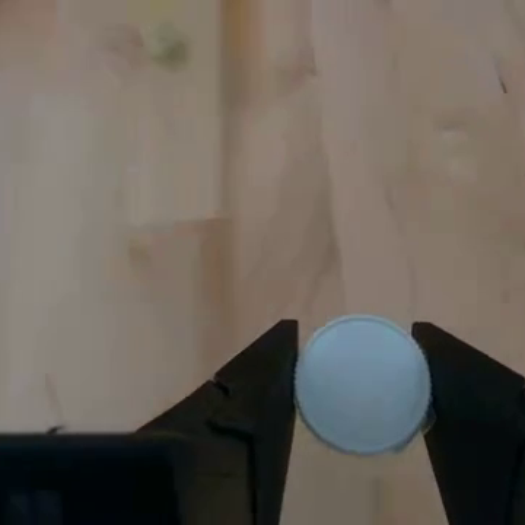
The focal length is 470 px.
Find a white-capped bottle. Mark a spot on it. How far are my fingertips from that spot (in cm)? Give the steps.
Where the fingertips would meet: pixel (360, 351), depth ≈ 11.0 cm
White-capped bottle: pixel (362, 385), depth ≈ 9.0 cm
Forward = object depth - fingertip depth = 9.0 - 11.0 = -2.0 cm
Right of the fingertips ≈ -0.1 cm
Down from the fingertips ≈ 0.3 cm
Straight-line distance = √(forward² + right² + down²) = √((-2.0)² + (-0.1)² + 0.3²) = 2.0 cm
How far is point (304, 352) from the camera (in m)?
0.093
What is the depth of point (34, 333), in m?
0.186
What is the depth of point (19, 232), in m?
0.203
